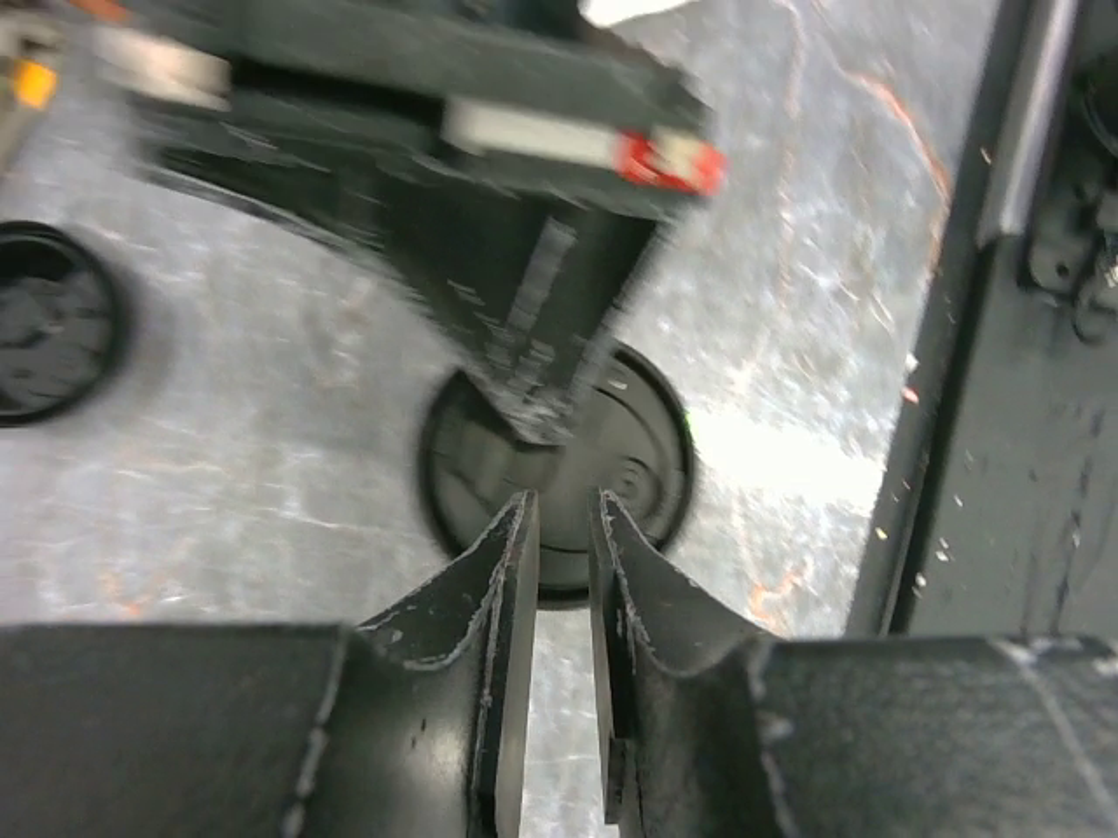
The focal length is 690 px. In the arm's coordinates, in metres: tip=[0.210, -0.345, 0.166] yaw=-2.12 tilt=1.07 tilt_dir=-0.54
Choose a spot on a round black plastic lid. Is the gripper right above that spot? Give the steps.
Round black plastic lid: at (631, 449)
Where the gripper would land: (567, 517)
Error right in the picture ~ 0.019 m
Error up in the picture ~ 0.019 m
Picture right, in the arm's axes = (cos(yaw), sin(yaw)) = (cos(-2.12), sin(-2.12)) = (-0.522, -0.853)
Picture up, in the arm's axes = (-sin(yaw), cos(yaw)) = (0.853, -0.522)
Move = error right * picture right + error up * picture up = 0.019 * (-0.522, -0.853) + 0.019 * (0.853, -0.522) = (0.006, -0.026) m
Goal = tip + move = (0.210, -0.345) + (0.006, -0.026) = (0.216, -0.371) m
Length of the move = sqrt(0.006**2 + (-0.026)**2) = 0.027 m
Lined up (within 0.02 m)? 0.027 >= 0.02, so no
